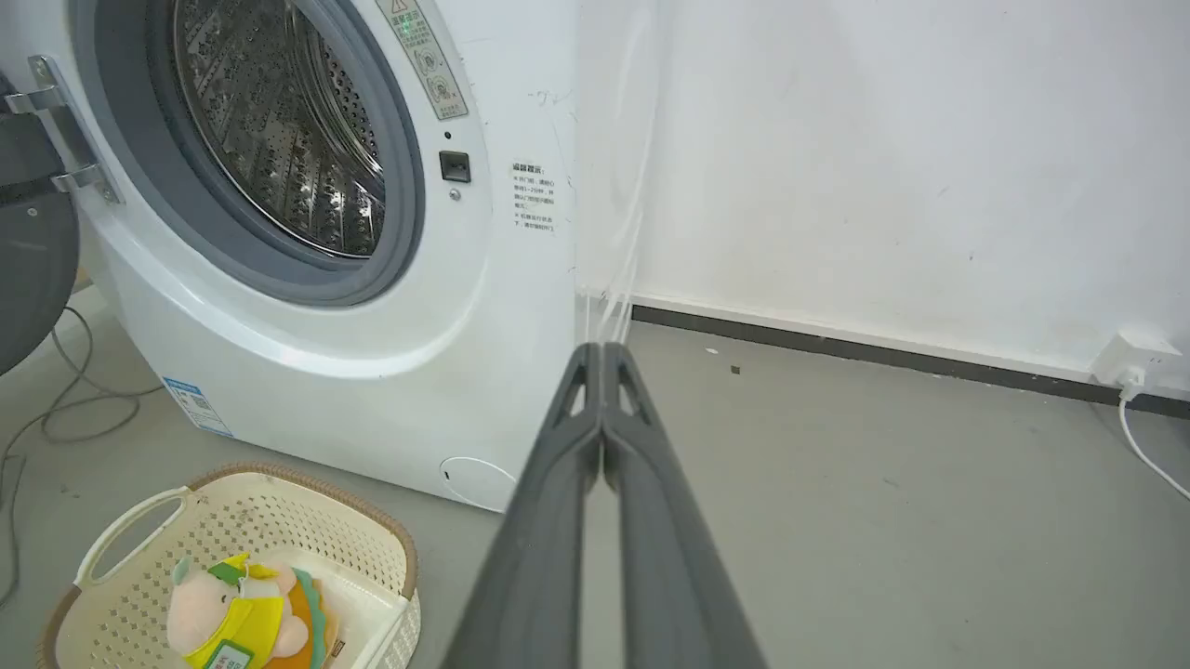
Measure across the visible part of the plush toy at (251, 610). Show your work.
Real size ~ 13.6 cm
Opposite edges: (169, 610), (323, 610)
Size in the image = 323 - 169 = 154 px
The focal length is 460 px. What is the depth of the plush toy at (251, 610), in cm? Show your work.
Distance from the camera = focal length * real size / size in the image = 460 * 13.6 / 154 = 40.6 cm
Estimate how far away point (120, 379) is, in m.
0.82
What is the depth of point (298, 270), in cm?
50.0
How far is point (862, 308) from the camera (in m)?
0.86
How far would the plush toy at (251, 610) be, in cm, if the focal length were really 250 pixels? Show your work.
Distance from the camera = focal length * real size / size in the image = 250 * 13.6 / 154 = 22.1 cm
